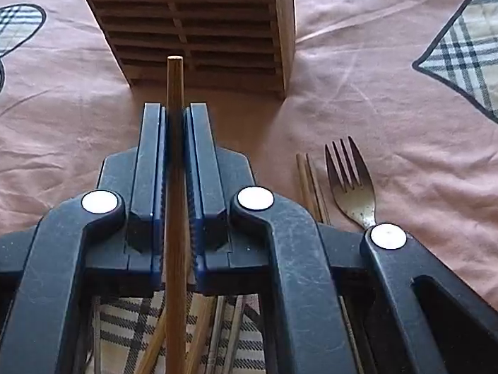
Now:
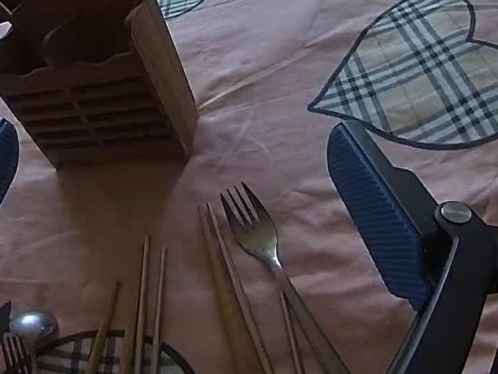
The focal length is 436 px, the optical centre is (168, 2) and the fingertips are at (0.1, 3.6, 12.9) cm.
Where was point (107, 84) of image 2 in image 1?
[223, 5]
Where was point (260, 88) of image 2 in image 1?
[363, 33]
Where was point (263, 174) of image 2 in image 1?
[366, 130]
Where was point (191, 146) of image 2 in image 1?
[289, 84]
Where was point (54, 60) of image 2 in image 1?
out of view
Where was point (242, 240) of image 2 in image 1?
[340, 199]
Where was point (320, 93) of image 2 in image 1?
[425, 52]
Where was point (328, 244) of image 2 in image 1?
[426, 219]
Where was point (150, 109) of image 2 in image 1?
[264, 40]
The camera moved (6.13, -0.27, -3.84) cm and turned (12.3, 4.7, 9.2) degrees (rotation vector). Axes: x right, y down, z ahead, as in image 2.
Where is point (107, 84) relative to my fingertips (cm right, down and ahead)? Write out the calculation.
Same point in image 1: (223, 5)
Lens distortion: small
Corrected for the turn = (223, 5) rotated by (-12.3, -4.7, -9.2) degrees = (195, 93)
Disparity in x = 195 - 107 = 88 px
Pixels from centre = 195 - 168 = 27 px
Depth = (focal length * move right - pixels from centre * move ahead) / disparity = (436 * 6.13 - 27 * (-3.84)) / 88 = (2672.68 - (-103.68)) / 88 = 2776.36 / 88 = 31.5 cm
Right of the camera ~ -4.5 cm
Down from the camera ~ 6.1 cm
From the fingertips = (right, down, depth) - fingertips = (-4.5, 6.1, 31.5) - (0.1, 3.6, 12.9) = (-4.6, 2.5, 18.6) cm
Between the fingers? no
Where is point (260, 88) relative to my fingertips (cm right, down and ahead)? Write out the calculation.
Same point in image 1: (363, 33)
Lens distortion: too large to triangulate
Estimated depth ~ 37.5 cm
Right of the camera ~ 8.1 cm
Down from the camera ~ 7.7 cm
From the fingertips = (right, down, depth) - fingertips = (8.1, 7.7, 37.5) - (0.1, 3.6, 12.9) = (8.0, 4.1, 24.6) cm
Between the fingers? no
